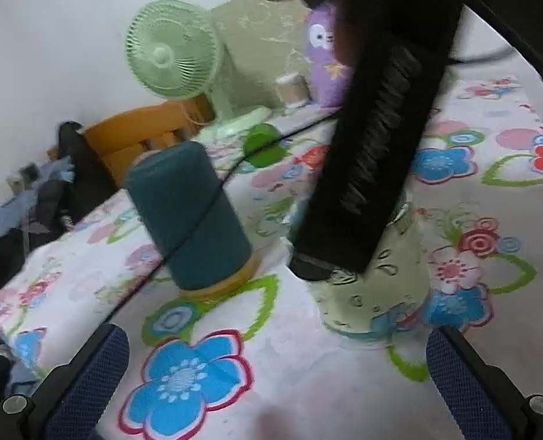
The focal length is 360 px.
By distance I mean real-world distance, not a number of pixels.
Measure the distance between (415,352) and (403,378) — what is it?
0.053ft

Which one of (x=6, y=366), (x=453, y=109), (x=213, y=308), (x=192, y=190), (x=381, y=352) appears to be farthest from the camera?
(x=6, y=366)

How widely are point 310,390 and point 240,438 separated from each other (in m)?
0.043

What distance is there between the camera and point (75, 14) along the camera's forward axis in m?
0.906

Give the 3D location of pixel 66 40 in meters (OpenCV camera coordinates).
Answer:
(-0.710, -0.624, 0.983)

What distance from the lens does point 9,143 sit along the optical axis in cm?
125.5

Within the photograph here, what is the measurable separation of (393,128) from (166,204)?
0.187 m

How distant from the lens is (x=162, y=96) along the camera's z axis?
700 mm

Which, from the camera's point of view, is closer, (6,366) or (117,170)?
(6,366)

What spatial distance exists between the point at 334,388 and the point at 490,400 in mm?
107

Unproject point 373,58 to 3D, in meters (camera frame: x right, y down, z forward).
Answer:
(0.020, -0.031, 0.063)

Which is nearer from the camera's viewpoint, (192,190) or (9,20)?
(192,190)

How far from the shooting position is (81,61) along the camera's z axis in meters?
1.014

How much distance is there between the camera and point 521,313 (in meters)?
0.150

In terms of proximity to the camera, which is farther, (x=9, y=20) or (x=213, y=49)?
(x=9, y=20)

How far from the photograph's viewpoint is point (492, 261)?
189 mm

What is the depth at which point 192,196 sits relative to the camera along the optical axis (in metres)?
0.233

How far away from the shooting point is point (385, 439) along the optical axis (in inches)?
5.02

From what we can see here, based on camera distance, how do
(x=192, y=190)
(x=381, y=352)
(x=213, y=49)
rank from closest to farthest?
(x=381, y=352), (x=192, y=190), (x=213, y=49)

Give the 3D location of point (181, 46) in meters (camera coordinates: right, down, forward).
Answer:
(-0.170, -0.328, 0.610)

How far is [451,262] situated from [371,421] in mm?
114

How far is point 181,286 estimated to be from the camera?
26.8 cm

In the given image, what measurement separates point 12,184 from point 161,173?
4.898 feet
